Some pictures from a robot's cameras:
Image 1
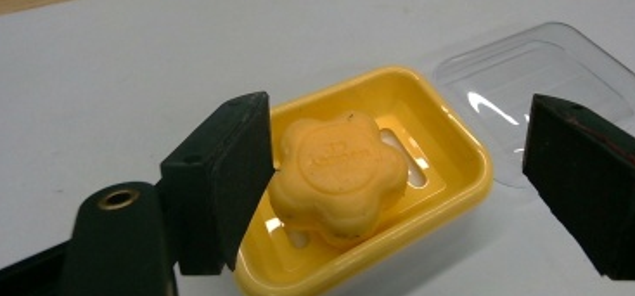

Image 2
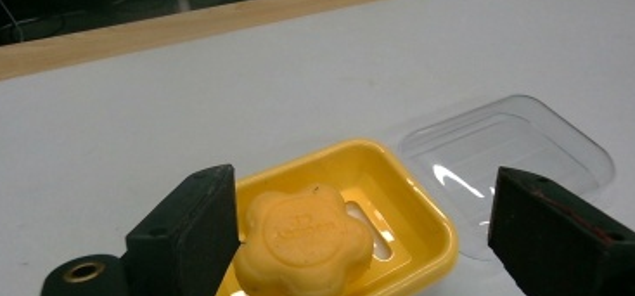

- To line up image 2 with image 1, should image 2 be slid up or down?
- Up
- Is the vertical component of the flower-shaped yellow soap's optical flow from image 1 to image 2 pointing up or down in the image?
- Down
